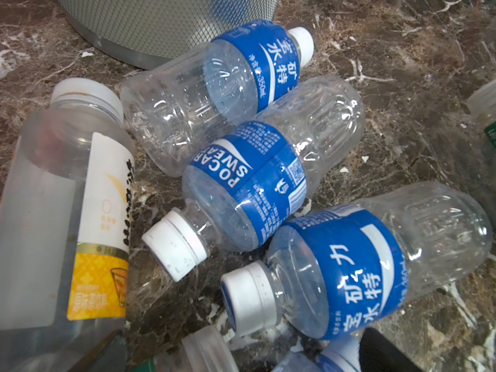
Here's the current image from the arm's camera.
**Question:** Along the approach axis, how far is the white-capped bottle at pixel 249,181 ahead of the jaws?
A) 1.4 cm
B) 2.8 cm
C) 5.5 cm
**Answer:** C)

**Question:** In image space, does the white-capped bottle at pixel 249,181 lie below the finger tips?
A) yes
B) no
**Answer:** B)

